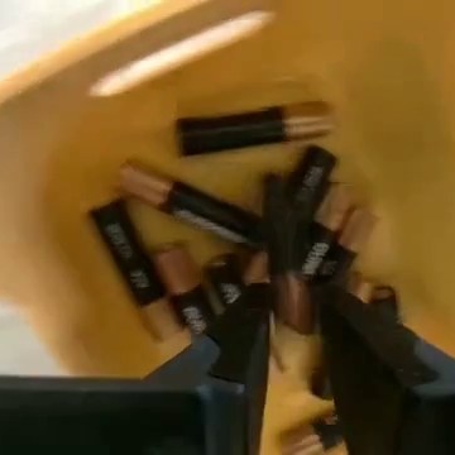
To grab the black-and-copper battery located at <178, 269> from the side while staying clear of the copper-tipped battery located at <293, 121>, approach from its left or right side, camera's view? Answer: left
If the black-and-copper battery located at <178, 269> were pushed directly away from the copper-tipped battery located at <293, 121>, would it move to the right or left in the image? Answer: left
